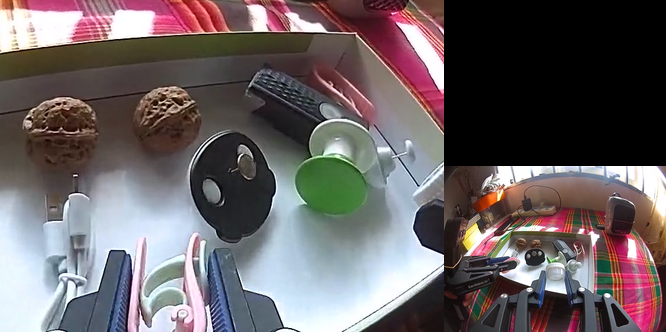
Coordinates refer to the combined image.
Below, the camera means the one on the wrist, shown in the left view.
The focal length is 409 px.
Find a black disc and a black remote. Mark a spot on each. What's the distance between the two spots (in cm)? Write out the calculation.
Black disc: pixel (233, 188), depth ≈ 15.5 cm
Black remote: pixel (291, 105), depth ≈ 18.9 cm
Difference across the image ≈ 5.0 cm
Depth difference = 18.9 - 15.5 = 3.4 cm
Distance = √(difference across the image² + depth difference²) = √(5.0² + 3.4²) = 6.0 cm
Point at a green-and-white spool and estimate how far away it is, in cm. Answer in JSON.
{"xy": [334, 175], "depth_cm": 16.2}
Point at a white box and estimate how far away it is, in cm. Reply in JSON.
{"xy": [102, 53], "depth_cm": 17.6}
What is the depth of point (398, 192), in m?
0.20
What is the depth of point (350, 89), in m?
0.22
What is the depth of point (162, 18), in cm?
25.9
